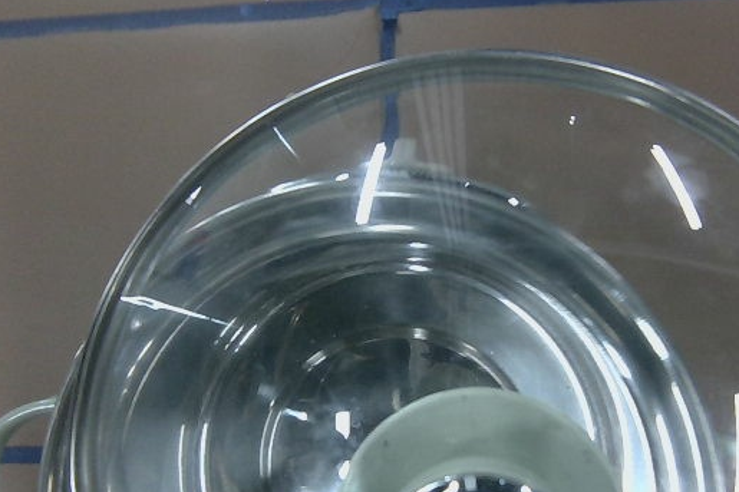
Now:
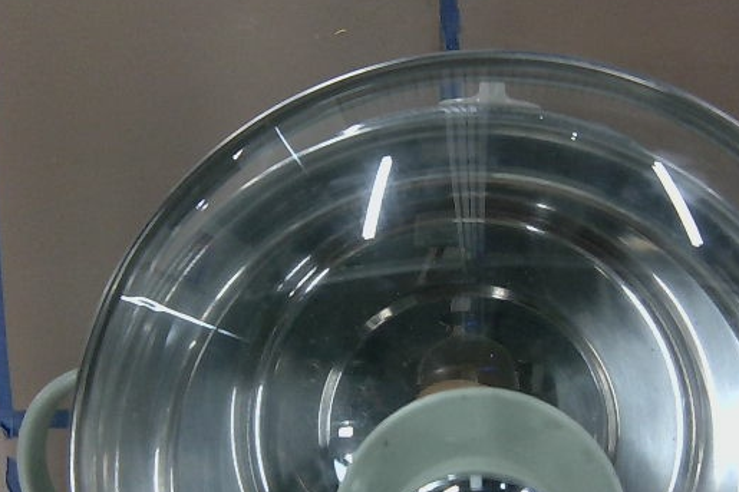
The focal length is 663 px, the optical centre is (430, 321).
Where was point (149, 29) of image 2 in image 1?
[117, 95]
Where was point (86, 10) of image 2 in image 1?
[60, 78]
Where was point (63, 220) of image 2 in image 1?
[34, 268]
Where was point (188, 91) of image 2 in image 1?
[151, 150]
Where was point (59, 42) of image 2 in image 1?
[34, 106]
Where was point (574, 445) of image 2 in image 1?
moved
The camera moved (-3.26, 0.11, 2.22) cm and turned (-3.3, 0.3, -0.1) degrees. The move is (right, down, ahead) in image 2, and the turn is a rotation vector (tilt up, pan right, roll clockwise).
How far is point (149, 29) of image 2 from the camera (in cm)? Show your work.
Match in image 1: (117, 95)
Lens distortion: small
Without the rotation = (117, 95) rotated by (3.3, -0.3, 0.1) degrees = (106, 50)
Disparity in x = 106 - 149 = -43 px
Pixels from centre = 106 - 430 = -324 px
Depth = (focal length × move right - pixels from centre × move ahead) / disparity = (663 × (-3.26) - (-324) × 2.22) / (-43) = (-2161.38 - (-719.28)) / (-43) = -1442.1 / (-43) = 33.5 cm
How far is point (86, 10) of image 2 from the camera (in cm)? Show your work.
Match in image 1: (60, 78)
Lens distortion: small
Without the rotation = (60, 78) rotated by (3.3, -0.3, 0.1) degrees = (47, 32)
Disparity in x = 47 - 86 = -39 px
Pixels from centre = 47 - 430 = -383 px
Depth = (focal length × move right - pixels from centre × move ahead) / disparity = (663 × (-3.26) - (-383) × 2.22) / (-39) = (-2161.38 - (-850.26)) / (-39) = -1311.12 / (-39) = 33.6 cm
